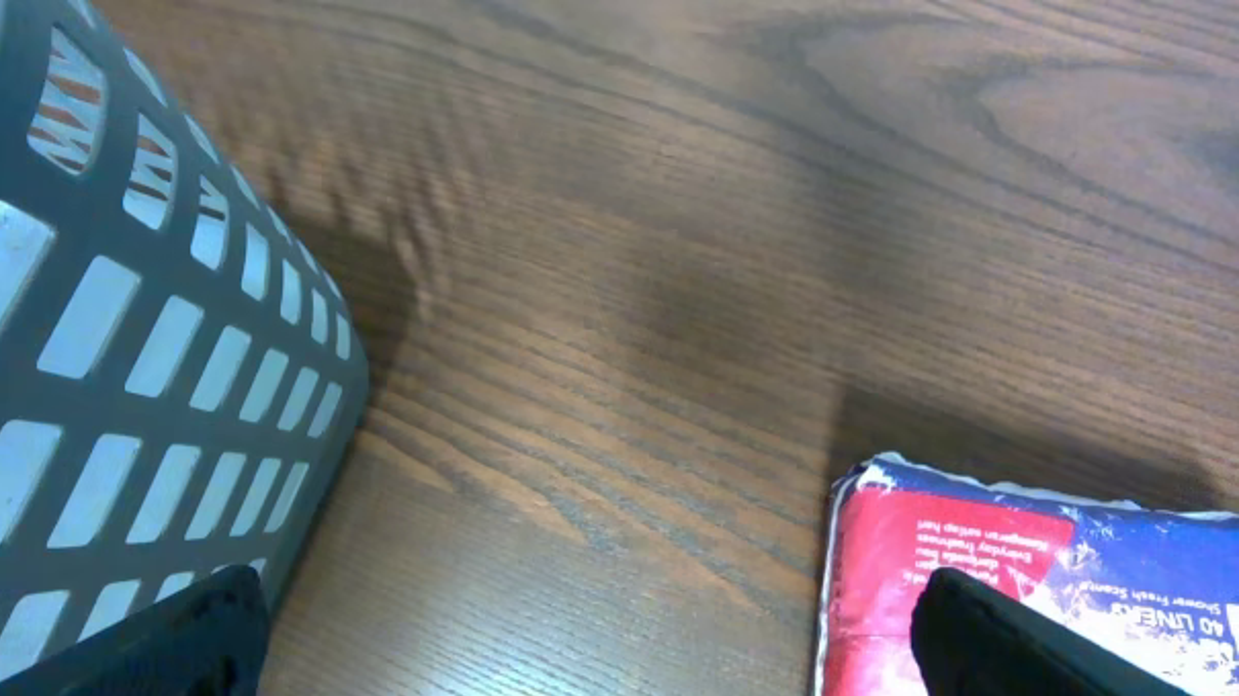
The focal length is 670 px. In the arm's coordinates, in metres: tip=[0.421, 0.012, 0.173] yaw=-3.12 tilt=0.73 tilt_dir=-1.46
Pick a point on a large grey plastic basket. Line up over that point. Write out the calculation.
Large grey plastic basket: at (148, 357)
Spot straight below the gripper: (622, 572)
Gap right in the image ~ -0.103 m
Gap up in the image ~ 0.050 m
Image right, in the arm's axes = (cos(yaw), sin(yaw)) = (cos(-3.12), sin(-3.12)) = (-1.000, -0.022)
Image up, in the arm's axes = (-sin(yaw), cos(yaw)) = (0.022, -1.000)
Move = gap right * image right + gap up * image up = -0.103 * (-1.000, -0.022) + 0.050 * (0.022, -1.000) = (0.104, -0.048) m
Goal = tip + move = (0.421, 0.012) + (0.104, -0.048) = (0.525, -0.036) m
Length of the move = sqrt(0.104**2 + (-0.048)**2) = 0.115 m
Lined up before the move (within 0.02 m)? 0.115 >= 0.02, so no
